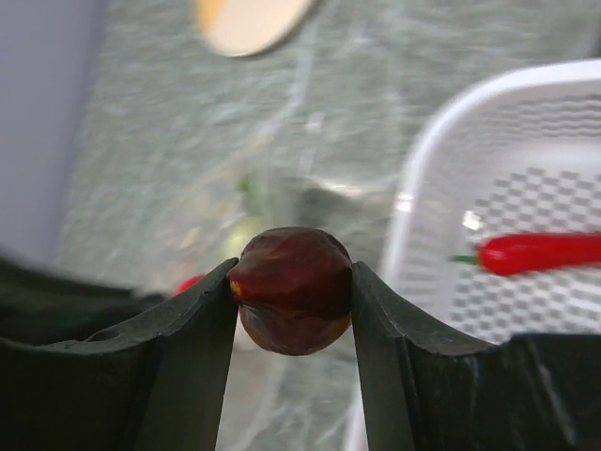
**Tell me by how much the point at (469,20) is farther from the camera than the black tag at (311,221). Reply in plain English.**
There isn't a black tag in this view.

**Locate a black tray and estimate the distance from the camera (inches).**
I can't find the black tray in this picture.

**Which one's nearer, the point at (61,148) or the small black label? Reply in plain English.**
This image doesn't seem to have a small black label in it.

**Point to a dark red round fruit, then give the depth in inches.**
(293,315), 5 inches

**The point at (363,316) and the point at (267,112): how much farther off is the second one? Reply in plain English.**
Looks like 13 inches.

